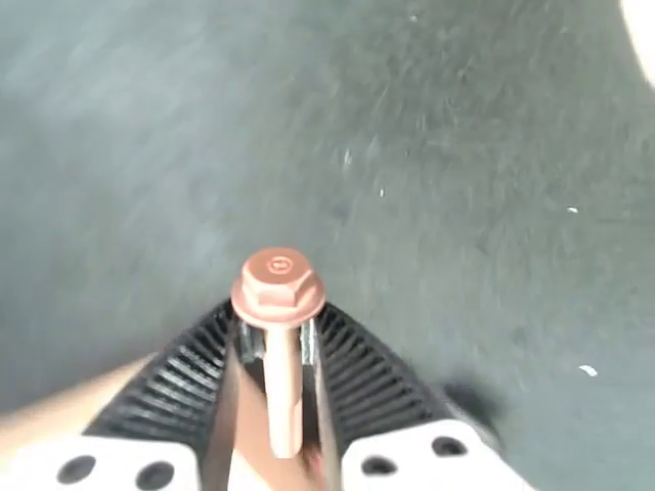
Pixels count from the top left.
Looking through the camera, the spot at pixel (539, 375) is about 8 inches away.
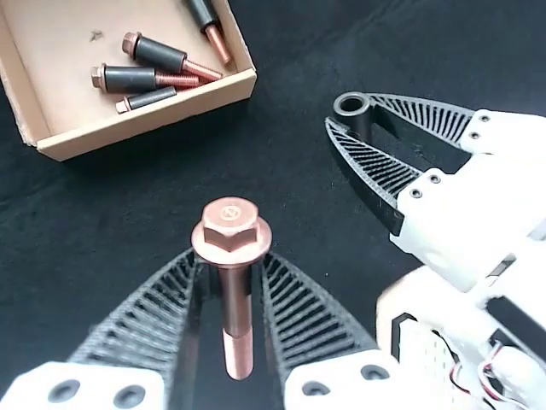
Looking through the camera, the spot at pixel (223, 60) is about 12 inches away.
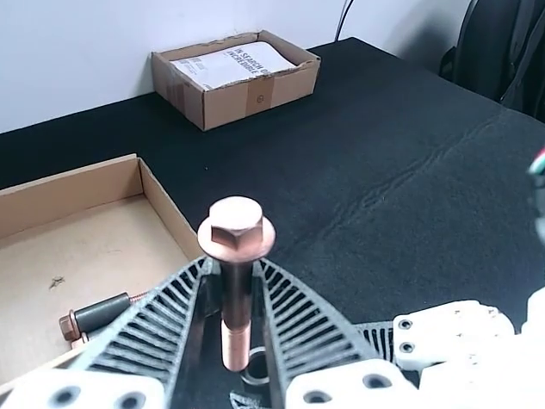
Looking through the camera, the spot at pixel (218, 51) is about 20 inches away.
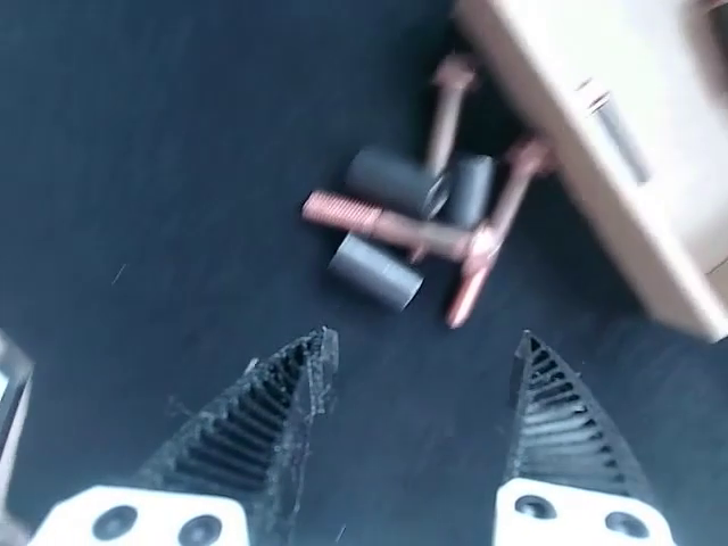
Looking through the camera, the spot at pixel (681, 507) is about 9 inches away.
